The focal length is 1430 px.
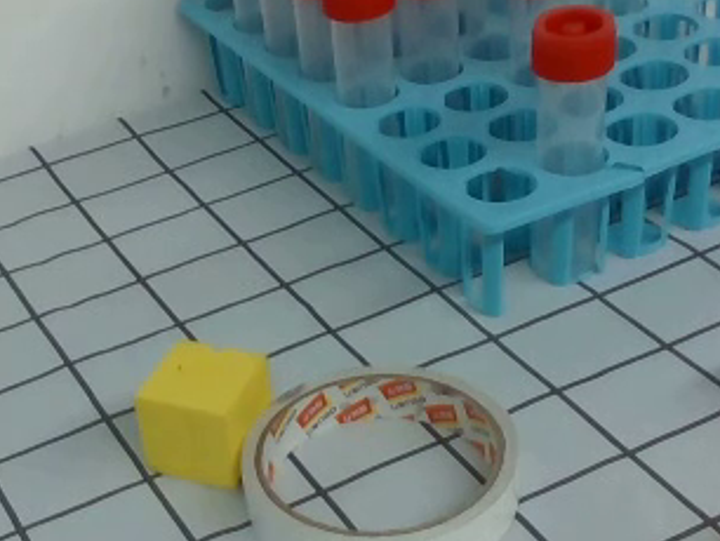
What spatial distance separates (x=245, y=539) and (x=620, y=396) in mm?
149

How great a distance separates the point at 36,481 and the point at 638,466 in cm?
20.8

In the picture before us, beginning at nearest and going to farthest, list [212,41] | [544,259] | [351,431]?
[351,431] → [544,259] → [212,41]

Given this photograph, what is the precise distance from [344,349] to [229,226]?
0.112 m

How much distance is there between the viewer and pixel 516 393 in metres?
0.527

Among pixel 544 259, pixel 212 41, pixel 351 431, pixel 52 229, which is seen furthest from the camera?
pixel 212 41

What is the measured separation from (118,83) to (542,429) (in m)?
0.324

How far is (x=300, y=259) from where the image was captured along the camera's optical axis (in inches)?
24.17

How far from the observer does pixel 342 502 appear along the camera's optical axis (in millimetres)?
480

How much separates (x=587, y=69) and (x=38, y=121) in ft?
0.987

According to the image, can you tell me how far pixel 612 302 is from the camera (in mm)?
574

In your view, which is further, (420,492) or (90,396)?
(90,396)

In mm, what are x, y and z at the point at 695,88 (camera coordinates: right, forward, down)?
(138, 620, -75)

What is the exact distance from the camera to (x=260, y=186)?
0.670m

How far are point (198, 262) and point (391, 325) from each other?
99 millimetres

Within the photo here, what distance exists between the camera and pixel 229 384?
18.91 inches

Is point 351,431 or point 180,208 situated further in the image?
point 180,208

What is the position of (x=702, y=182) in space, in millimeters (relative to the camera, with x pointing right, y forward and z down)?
(138, 602, -35)

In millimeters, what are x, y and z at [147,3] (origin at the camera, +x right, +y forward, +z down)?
(-106, 717, -132)

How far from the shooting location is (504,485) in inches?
18.10

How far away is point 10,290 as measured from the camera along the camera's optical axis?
23.77 inches

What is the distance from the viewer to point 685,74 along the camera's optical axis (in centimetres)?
63.3
